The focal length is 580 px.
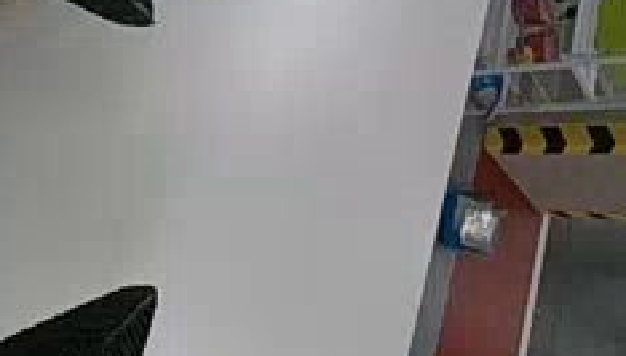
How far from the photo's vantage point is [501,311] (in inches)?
107.02

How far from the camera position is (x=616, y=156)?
7.164 ft

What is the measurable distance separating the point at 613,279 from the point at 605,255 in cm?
29.4

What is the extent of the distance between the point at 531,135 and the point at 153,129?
222.4 centimetres

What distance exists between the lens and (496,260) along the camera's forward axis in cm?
269.8

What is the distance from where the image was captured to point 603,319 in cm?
394.4

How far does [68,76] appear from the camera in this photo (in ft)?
1.081

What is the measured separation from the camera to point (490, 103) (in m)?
1.823

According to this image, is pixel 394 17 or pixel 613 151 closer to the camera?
pixel 394 17

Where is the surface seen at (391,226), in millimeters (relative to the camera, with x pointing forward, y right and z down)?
(550, 76, 45)

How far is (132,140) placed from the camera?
1.171 ft

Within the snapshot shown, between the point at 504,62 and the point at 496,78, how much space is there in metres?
0.056

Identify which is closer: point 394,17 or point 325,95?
point 325,95

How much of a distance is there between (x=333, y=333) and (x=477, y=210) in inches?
71.34

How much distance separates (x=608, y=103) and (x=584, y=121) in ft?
1.642

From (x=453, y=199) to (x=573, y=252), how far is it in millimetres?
1729

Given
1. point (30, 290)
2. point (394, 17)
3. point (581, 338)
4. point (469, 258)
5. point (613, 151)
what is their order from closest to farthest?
point (30, 290)
point (394, 17)
point (613, 151)
point (469, 258)
point (581, 338)

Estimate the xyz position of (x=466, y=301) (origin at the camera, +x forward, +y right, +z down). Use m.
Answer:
(2.526, 0.682, 0.543)

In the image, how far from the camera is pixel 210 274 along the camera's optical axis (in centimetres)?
39.9

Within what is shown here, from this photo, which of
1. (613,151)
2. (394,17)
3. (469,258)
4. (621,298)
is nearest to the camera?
(394,17)

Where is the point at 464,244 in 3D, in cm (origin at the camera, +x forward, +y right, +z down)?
(220.2, 58.6, 25.8)

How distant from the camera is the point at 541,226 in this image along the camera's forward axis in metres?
3.035

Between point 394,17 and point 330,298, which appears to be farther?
point 394,17
